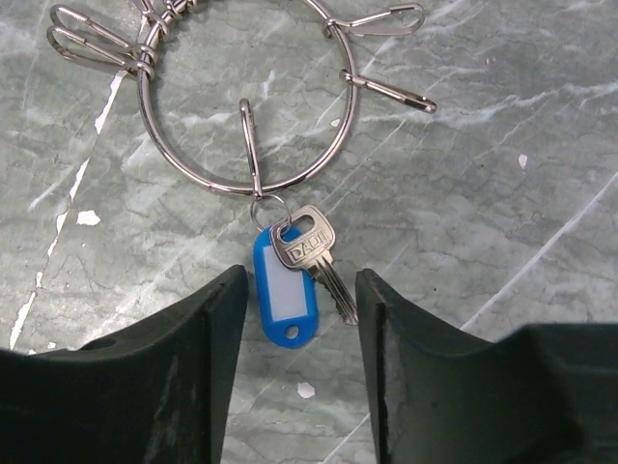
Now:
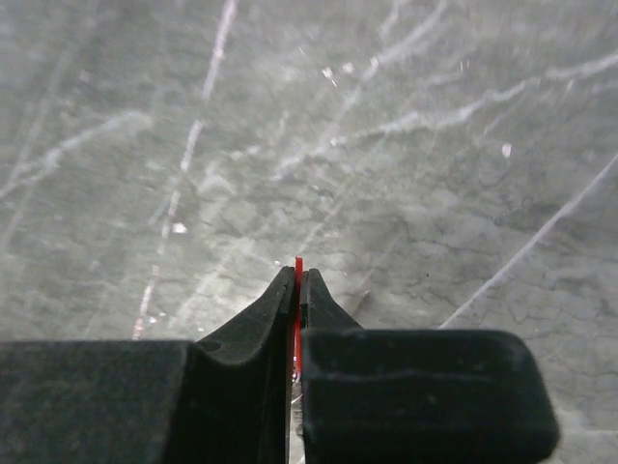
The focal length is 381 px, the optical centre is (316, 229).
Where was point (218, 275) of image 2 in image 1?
[156, 288]
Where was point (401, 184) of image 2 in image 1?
[413, 184]
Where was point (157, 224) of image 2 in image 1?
[46, 210]
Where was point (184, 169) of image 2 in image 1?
[101, 130]
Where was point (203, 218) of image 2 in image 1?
[131, 206]
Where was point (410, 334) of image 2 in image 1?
on the gripper
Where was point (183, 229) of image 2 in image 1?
[95, 220]
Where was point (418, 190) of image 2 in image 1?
[432, 194]
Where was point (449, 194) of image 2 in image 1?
[464, 201]
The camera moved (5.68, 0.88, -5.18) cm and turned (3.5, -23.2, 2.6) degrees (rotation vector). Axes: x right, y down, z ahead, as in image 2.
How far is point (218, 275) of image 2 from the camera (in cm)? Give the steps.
Same point in image 1: (156, 288)
Lens distortion: small
Corrected for the turn = (156, 288) rotated by (-3.5, 23.2, -2.6) degrees = (321, 310)
Parallax in x = 321 - 218 = 103 px
Pixels from centre = 321 - 316 = 5 px
Depth = (focal length * move right - pixels from centre * move ahead) / parallax = (381 * 5.68 - 5 * (-5.18)) / 103 = (2164.08 - (-25.9)) / 103 = 2189.98 / 103 = 21.3 cm
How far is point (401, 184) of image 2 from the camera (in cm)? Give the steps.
Same point in image 1: (413, 184)
Lens distortion: small
Corrected for the turn = (413, 184) rotated by (-3.5, 23.2, -2.6) degrees = (604, 191)
Parallax in x = 604 - 401 = 203 px
Pixels from centre = 604 - 316 = 288 px
Depth = (focal length * move right - pixels from centre * move ahead) / parallax = (381 * 5.68 - 288 * (-5.18)) / 203 = (2164.08 - (-1491.84)) / 203 = 3655.92 / 203 = 18.0 cm
